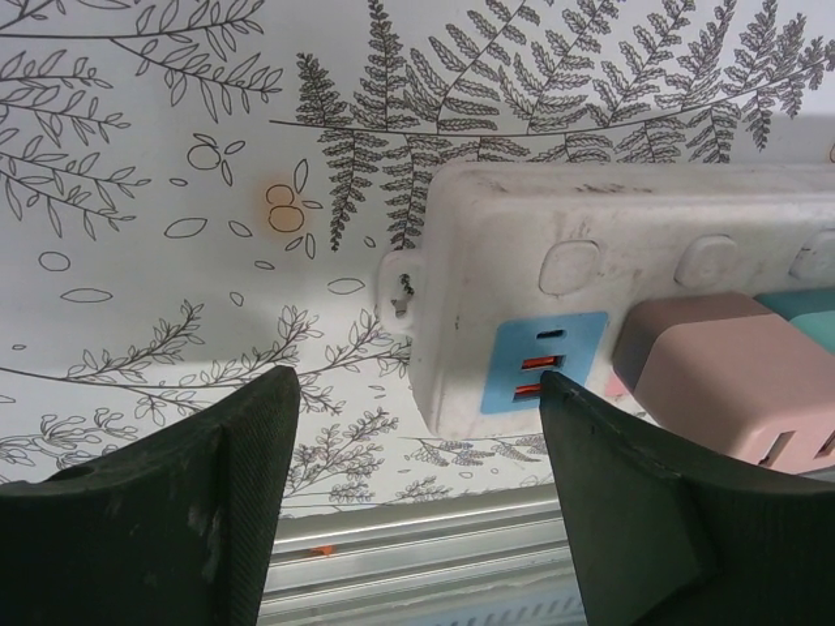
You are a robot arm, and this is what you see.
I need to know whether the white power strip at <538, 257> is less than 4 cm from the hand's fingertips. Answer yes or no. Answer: no
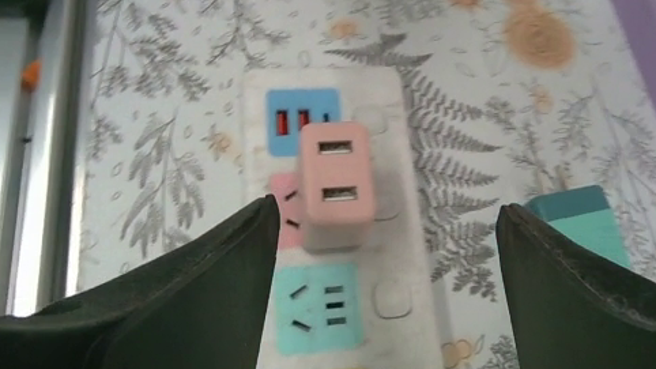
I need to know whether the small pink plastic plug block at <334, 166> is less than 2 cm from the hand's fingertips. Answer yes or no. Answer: no
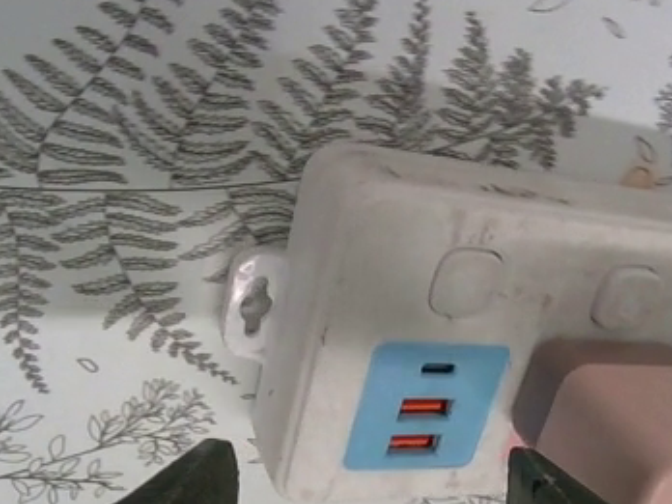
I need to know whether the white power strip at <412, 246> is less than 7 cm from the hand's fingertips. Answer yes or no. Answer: yes
